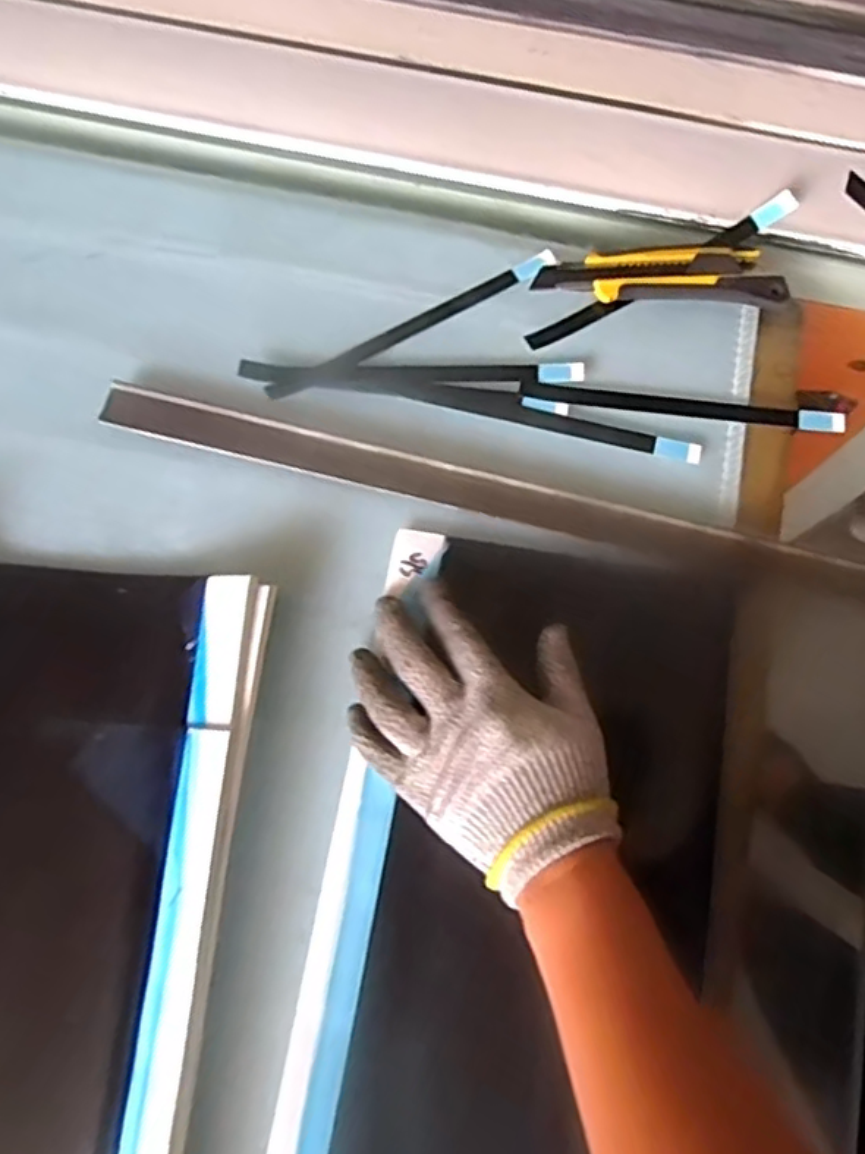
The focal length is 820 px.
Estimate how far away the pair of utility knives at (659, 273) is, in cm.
54.0
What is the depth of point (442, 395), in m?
0.512
